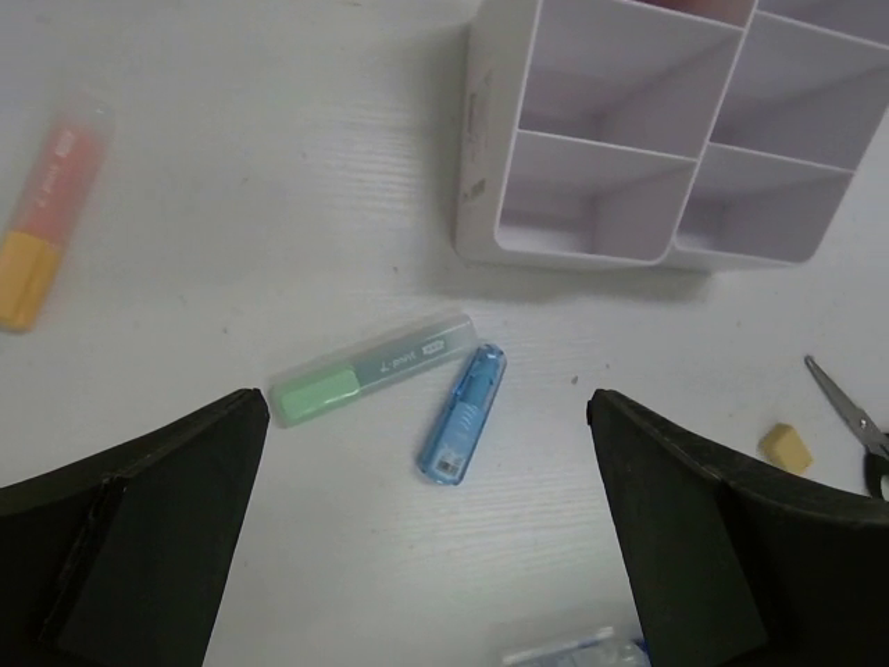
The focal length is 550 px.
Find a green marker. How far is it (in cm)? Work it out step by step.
Pixel: (347, 375)
Edge pixels: (363, 344), (382, 388)
Span in the image = √((382 - 363)² + (388 - 344)²) = 48 px
Real span ≈ 2.7 cm
Distance = focal length × real span / span in the image = 550 × 2.7 / 48 = 30.9 cm
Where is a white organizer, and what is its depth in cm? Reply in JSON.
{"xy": [677, 132], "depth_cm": 26.4}
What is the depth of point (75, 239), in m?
0.267
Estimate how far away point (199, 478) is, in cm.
11.1
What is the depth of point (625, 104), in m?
0.302
